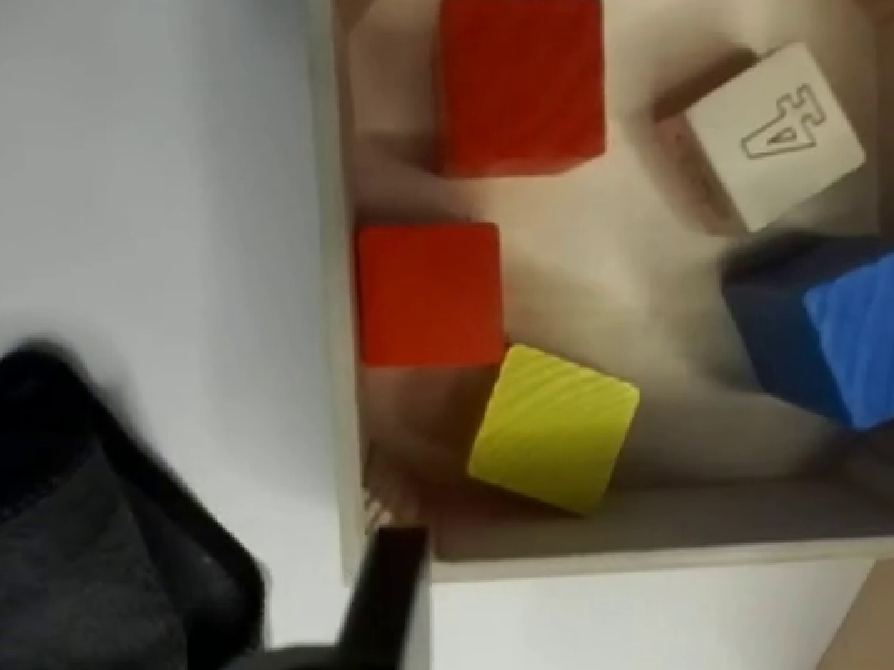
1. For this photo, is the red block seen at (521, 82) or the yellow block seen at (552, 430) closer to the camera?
red block
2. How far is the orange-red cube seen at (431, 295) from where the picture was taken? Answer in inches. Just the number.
10
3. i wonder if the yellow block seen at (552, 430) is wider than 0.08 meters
No.
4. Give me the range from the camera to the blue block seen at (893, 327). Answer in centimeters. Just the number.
24
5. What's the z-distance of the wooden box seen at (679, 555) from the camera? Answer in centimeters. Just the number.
24
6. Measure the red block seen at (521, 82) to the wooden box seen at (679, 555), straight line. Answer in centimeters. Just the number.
9
